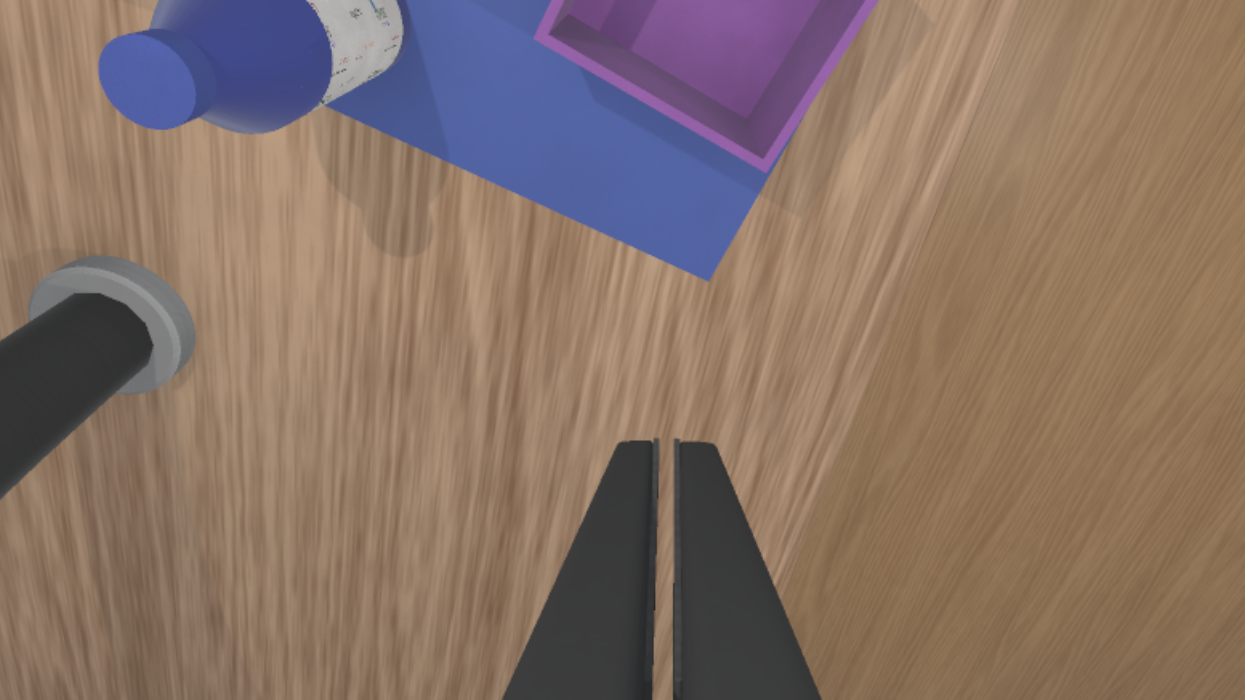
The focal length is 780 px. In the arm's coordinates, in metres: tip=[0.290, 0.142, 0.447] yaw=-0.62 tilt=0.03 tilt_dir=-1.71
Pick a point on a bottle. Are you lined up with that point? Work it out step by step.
Bottle: pixel (258, 44)
Where the gripper would land: (664, 58)
Error right in the picture ≈ -0.145 m
Error up in the picture ≈ 0.026 m
Picture right, in the arm's axes = (cos(yaw), sin(yaw)) = (cos(-0.62), sin(-0.62)) = (0.814, -0.581)
Picture up, in the arm's axes = (-sin(yaw), cos(yaw)) = (0.581, 0.814)
Move = error right × picture right + error up × picture up = -0.145 × (0.814, -0.581) + 0.026 × (0.581, 0.814) = (-0.103, 0.105) m
New position = tip + move = (0.290, 0.142) + (-0.103, 0.105) = (0.187, 0.247) m
Distance to move = √((-0.103)² + 0.105²) = 0.147 m
Lined up (within 0.02 m)? 0.147 ≥ 0.02, so no
